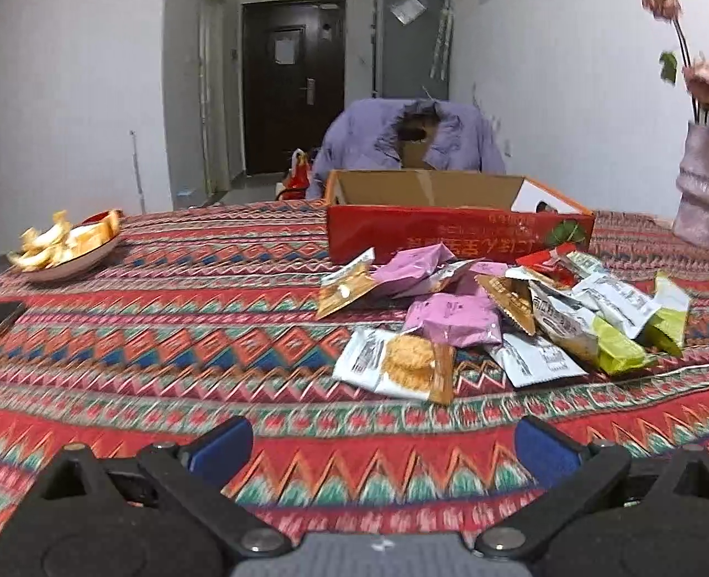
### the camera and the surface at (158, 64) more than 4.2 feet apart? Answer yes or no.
Yes.

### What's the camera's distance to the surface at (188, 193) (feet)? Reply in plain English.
The surface at (188, 193) sits about 9.5 feet away.

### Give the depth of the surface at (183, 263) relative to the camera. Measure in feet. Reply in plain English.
1.6 feet or so.

